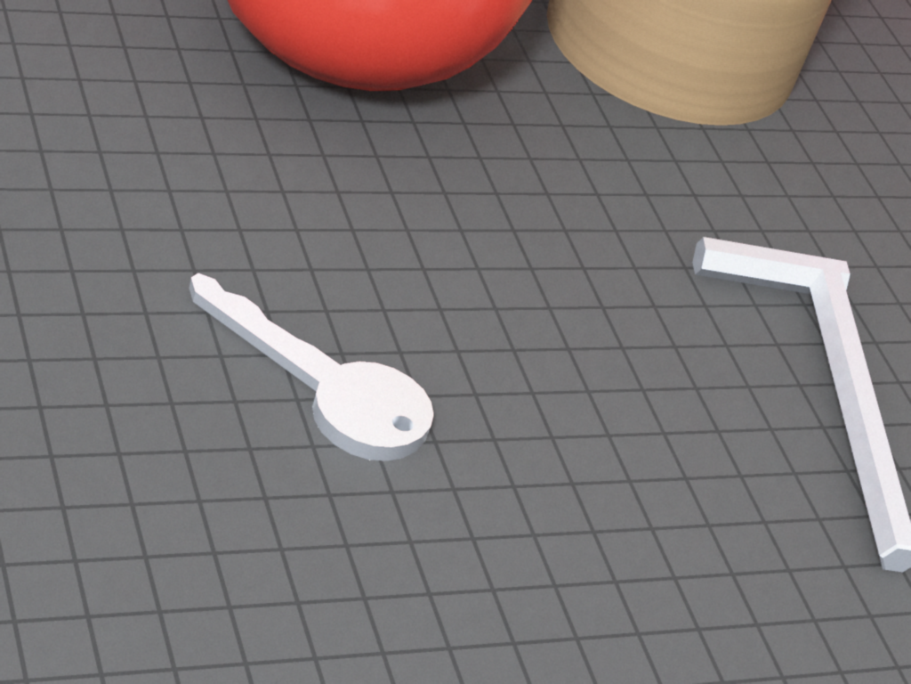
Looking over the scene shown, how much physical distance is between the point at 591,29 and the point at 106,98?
112 mm

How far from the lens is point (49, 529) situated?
358 millimetres

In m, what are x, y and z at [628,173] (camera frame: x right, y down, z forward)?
(0.037, -0.036, 0.473)

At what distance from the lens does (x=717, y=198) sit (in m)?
0.47

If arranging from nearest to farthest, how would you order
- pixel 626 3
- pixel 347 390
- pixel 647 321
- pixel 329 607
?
pixel 329 607, pixel 347 390, pixel 647 321, pixel 626 3

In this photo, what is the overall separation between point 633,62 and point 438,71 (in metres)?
0.06

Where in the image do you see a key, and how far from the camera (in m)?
(344, 392), 0.394 m

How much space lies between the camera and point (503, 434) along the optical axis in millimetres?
403

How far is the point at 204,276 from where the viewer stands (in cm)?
40.8

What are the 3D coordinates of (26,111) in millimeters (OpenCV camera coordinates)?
(-84, -45, 436)

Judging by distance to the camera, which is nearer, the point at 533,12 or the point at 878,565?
the point at 878,565

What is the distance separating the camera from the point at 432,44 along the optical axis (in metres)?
0.44

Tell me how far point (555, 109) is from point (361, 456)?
0.12m

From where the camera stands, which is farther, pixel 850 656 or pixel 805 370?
pixel 805 370

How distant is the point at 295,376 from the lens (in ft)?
1.31

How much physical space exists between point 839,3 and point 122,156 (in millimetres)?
204

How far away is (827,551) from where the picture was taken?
0.40 metres

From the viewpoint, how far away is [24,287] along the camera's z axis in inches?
15.69
